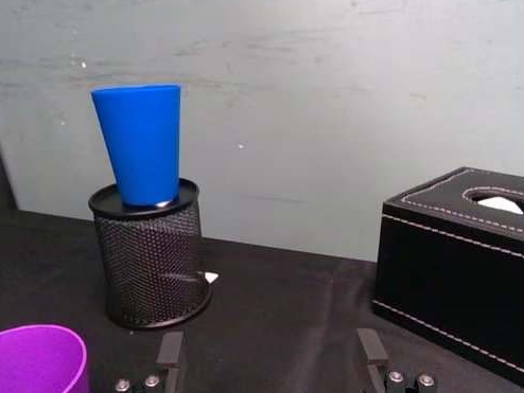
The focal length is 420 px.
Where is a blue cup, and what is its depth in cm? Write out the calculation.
Position in the image: (139, 117)
Edge pixels: (107, 147), (179, 144)
Apparent size = √((179 - 107)² + (147 - 144)²) = 72 px
Actual size ≈ 5.1 cm
Depth = focal length × actual size / apparent size = 420 × 5.1 / 72 = 29.8 cm
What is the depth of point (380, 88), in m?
0.596
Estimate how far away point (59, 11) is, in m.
0.780
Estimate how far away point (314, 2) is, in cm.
59.1
